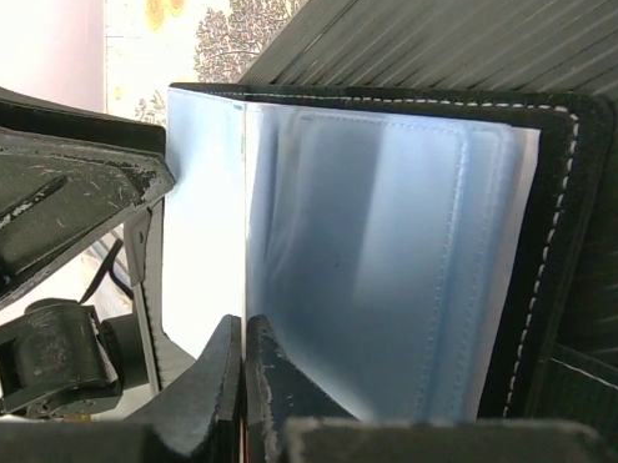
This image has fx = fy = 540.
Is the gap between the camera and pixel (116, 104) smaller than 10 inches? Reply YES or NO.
NO

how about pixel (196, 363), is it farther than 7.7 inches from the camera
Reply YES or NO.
NO

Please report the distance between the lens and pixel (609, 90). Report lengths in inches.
approximately 3.5 inches

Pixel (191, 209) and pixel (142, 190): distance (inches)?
approximately 0.8 inches

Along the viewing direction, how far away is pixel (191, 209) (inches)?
approximately 7.1 inches

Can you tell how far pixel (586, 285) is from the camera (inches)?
approximately 3.6 inches

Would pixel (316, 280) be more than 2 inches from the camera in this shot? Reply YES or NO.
YES

